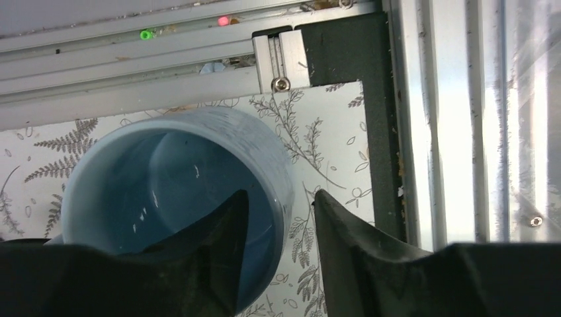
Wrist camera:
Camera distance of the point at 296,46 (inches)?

7.9

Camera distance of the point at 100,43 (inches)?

8.5

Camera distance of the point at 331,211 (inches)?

4.3

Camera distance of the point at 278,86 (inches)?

8.1

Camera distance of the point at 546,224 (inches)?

7.7

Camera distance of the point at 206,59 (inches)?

8.1

